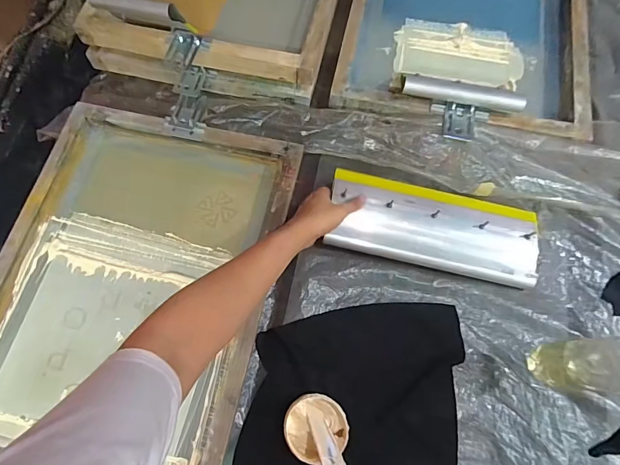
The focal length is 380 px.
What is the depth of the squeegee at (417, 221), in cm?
64.1
